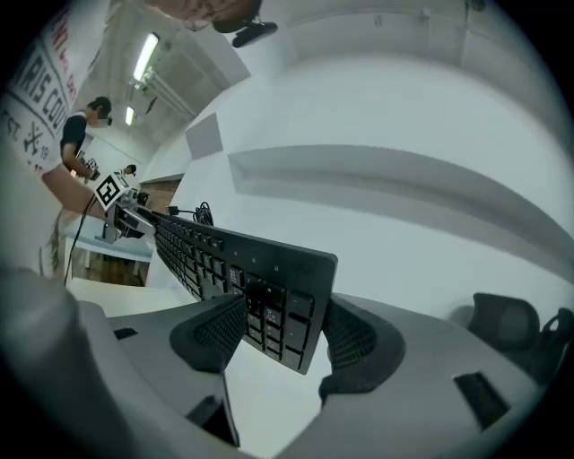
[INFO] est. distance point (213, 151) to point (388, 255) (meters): 0.931
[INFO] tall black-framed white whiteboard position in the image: Not in frame
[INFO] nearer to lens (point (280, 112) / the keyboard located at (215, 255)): keyboard located at (215, 255)
